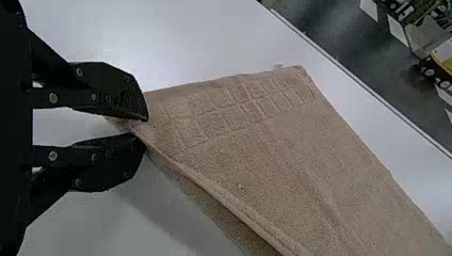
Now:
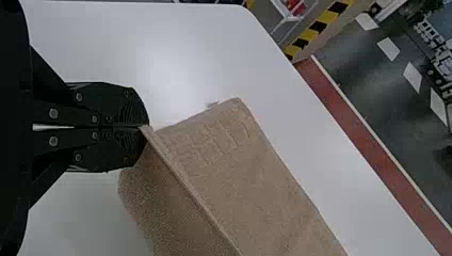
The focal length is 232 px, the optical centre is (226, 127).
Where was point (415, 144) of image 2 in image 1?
[384, 71]
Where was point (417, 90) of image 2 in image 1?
[375, 19]
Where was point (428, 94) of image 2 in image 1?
[385, 20]
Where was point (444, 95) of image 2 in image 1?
[399, 18]
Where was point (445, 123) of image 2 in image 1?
[406, 44]
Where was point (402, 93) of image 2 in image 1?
[362, 25]
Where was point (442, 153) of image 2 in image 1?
[410, 72]
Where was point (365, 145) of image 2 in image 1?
hidden
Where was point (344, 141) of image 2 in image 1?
[342, 76]
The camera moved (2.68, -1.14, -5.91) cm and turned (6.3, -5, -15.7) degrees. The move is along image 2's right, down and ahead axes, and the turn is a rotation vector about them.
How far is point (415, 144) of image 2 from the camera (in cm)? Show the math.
Match in image 1: (384, 71)
Lens distortion: small
With the camera's turn undone = (384, 71) rotated by (-6.3, 5, 15.7) degrees = (420, 144)
Disparity in x = 420 - 415 = 5 px, too small to triangulate
Depth by eye ≈ 340.3 cm
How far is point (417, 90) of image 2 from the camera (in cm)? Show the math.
Match in image 1: (375, 19)
Lens distortion: small
With the camera's turn undone = (375, 19) rotated by (-6.3, 5, 15.7) degrees = (421, 90)
Disparity in x = 421 - 417 = 4 px, too small to triangulate
Depth by eye ≈ 539.9 cm
